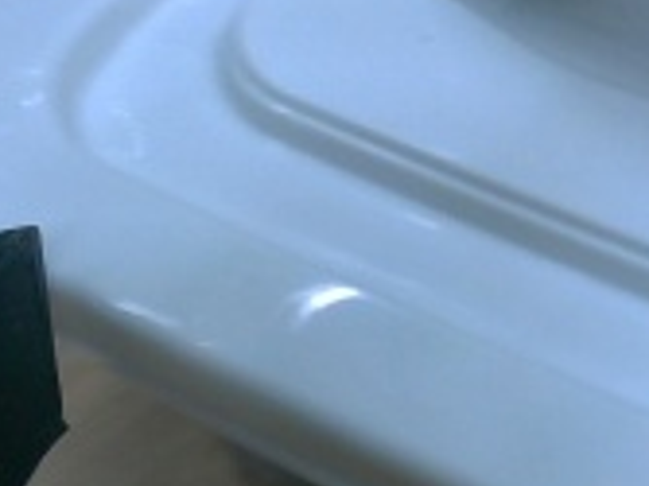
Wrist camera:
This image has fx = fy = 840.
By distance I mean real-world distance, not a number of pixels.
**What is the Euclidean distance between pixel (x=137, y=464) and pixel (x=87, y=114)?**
The 3D distance between pixel (x=137, y=464) and pixel (x=87, y=114) comes to 11.9 centimeters.

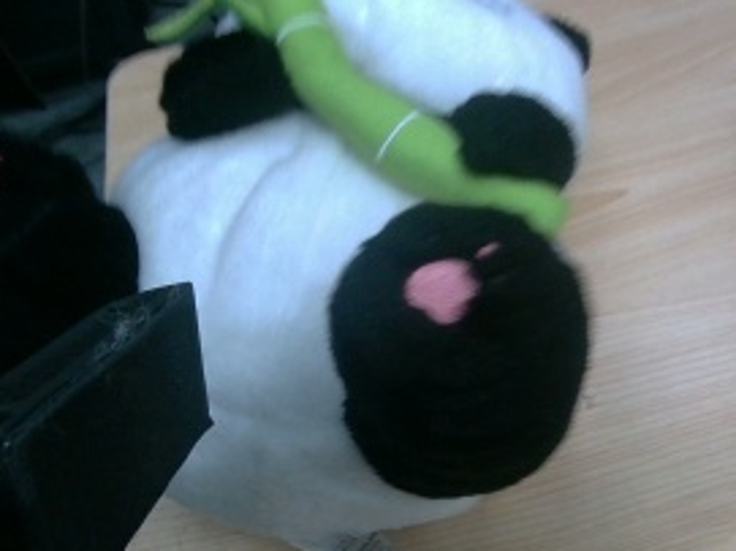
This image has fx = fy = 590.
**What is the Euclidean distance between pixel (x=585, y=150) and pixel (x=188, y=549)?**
The 3D distance between pixel (x=585, y=150) and pixel (x=188, y=549) comes to 23.6 centimeters.

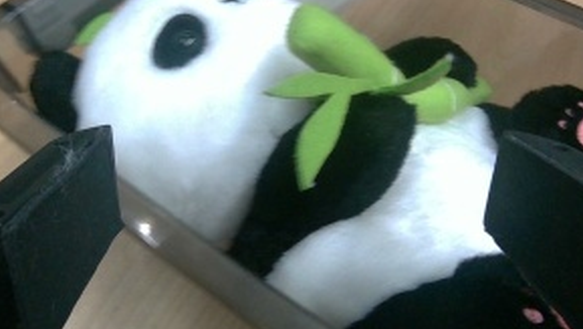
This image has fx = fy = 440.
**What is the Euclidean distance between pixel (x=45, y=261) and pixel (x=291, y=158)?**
The 3D distance between pixel (x=45, y=261) and pixel (x=291, y=158) comes to 8.3 centimeters.

